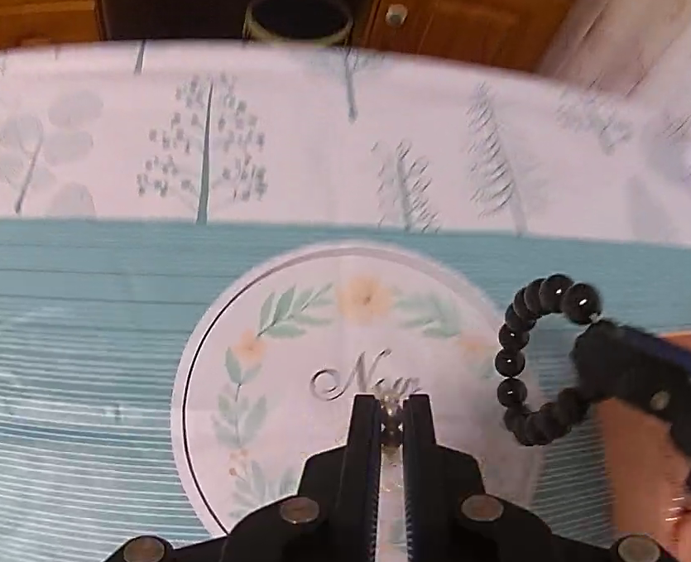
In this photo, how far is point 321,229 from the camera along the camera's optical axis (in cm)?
30.6

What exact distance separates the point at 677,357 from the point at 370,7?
2.733 feet

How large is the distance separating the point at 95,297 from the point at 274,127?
0.163 meters

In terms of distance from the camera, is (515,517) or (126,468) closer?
(515,517)

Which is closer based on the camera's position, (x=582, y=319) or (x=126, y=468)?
(x=582, y=319)

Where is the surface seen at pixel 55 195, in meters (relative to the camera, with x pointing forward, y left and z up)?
(0.285, 0.187, 0.053)

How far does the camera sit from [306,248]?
0.979 feet

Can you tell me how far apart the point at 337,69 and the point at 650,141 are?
0.301m

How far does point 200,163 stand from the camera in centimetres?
31.2

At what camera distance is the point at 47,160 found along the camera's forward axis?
0.294 meters

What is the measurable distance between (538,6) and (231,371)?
825 millimetres

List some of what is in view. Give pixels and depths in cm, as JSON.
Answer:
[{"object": "table", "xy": [18, 347], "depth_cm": 24.3}]

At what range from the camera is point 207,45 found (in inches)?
13.85

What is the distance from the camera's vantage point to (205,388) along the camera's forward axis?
10.00 inches

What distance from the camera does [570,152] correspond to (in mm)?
375

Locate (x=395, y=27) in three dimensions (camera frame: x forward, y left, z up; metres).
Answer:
(0.822, -0.083, 0.450)

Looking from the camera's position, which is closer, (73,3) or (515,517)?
(515,517)

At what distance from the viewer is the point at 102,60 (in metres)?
0.338
